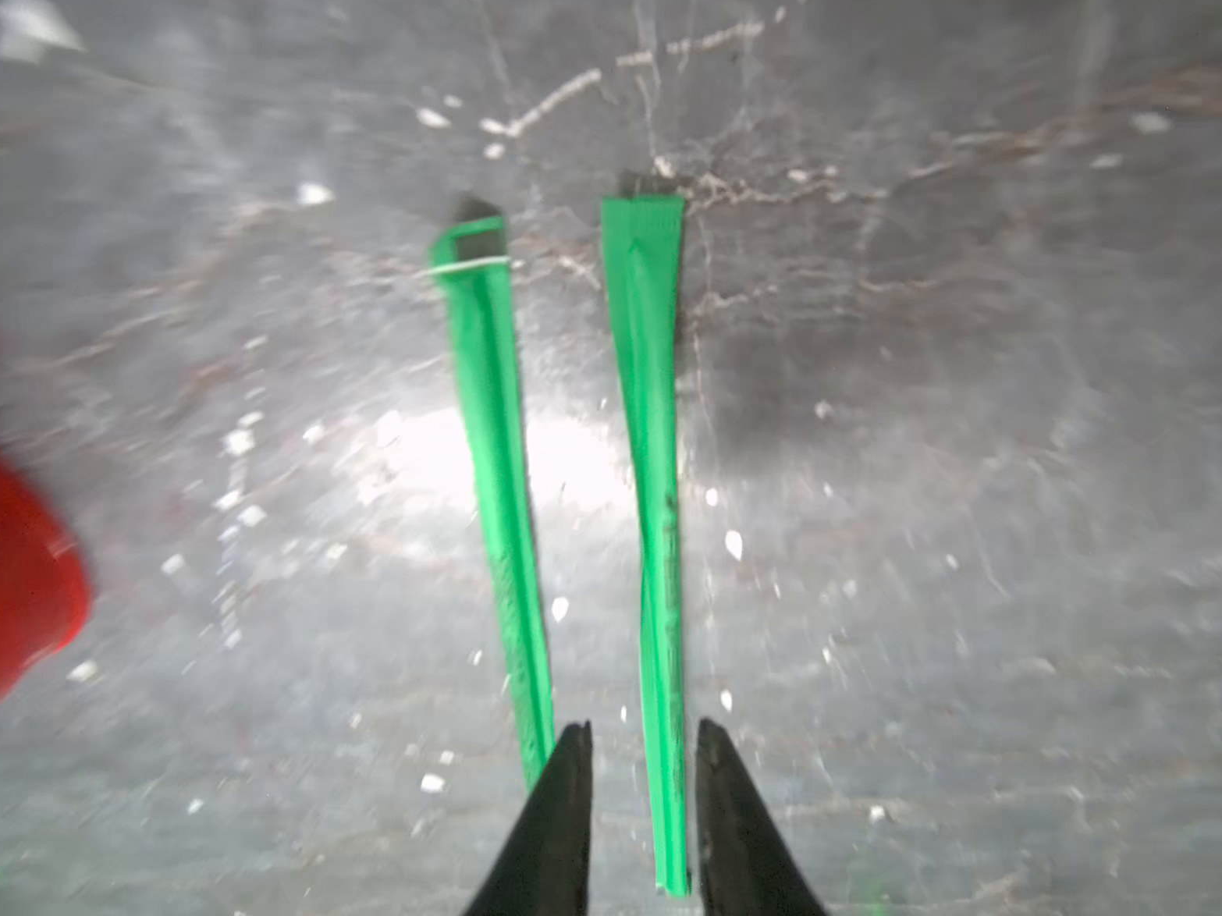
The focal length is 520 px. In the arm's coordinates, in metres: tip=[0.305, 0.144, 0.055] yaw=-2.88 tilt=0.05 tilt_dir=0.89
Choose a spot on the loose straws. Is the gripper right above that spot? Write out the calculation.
Loose straws: at (655, 507)
Where the gripper would land: (661, 573)
Offset right in the image ≈ -0.002 m
Offset up in the image ≈ 0.019 m
Image right, in the arm's axes = (cos(yaw), sin(yaw)) = (cos(-2.88), sin(-2.88)) = (-0.966, -0.259)
Image up, in the arm's axes = (-sin(yaw), cos(yaw)) = (0.259, -0.966)
Move = offset right * image right + offset up * image up = -0.002 * (-0.966, -0.259) + 0.019 * (0.259, -0.966) = (0.007, -0.018) m
Target = tip + move = (0.305, 0.144) + (0.007, -0.018) = (0.312, 0.126) m
Length of the move = sqrt(0.007^2 + (-0.018)^2) = 0.019 m
Lined up (within 0.02 m)? 0.019 < 0.02, so yes
